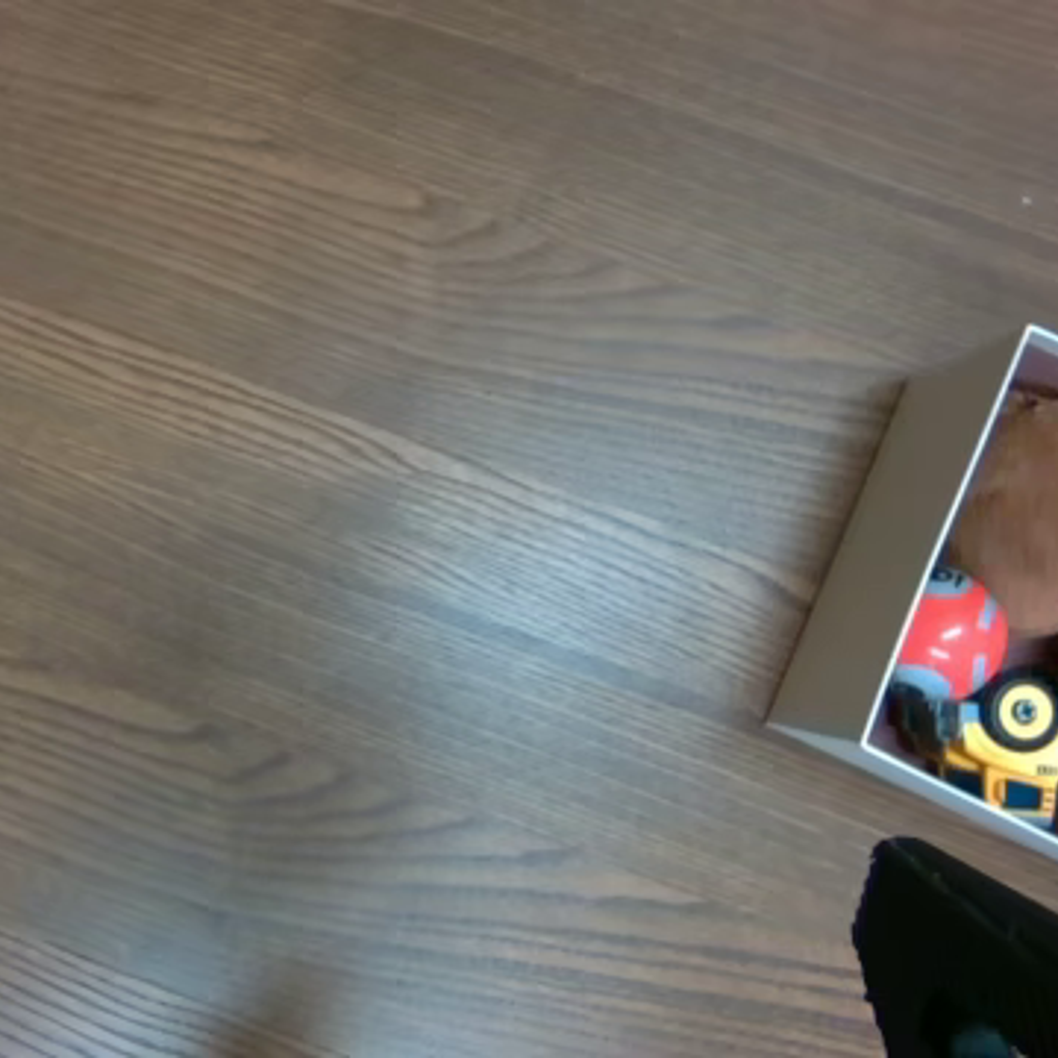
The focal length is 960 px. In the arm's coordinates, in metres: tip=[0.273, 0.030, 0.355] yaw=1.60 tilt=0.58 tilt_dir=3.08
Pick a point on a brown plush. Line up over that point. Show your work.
Brown plush: pixel (1047, 542)
Spot straight below the gripper: (351, 691)
Offset right in the picture ≈ 0.287 m
Offset up in the picture ≈ 0.068 m
Picture right, in the arm's axes = (cos(yaw), sin(yaw)) = (cos(1.60), sin(1.60)) = (-0.029, 1.000)
Picture up, in the arm's axes = (-sin(yaw), cos(yaw)) = (-1.000, -0.029)
Move = offset right * picture right + offset up * picture up = 0.287 * (-0.029, 1.000) + 0.068 * (-1.000, -0.029) = (-0.076, 0.285) m
Goal = tip + move = (0.273, 0.030) + (-0.076, 0.285) = (0.197, 0.315) m
Length of the move = sqrt((-0.076)^2 + 0.285^2) = 0.295 m
Lined up before the move (within 0.02 m)? 0.295 >= 0.02, so no
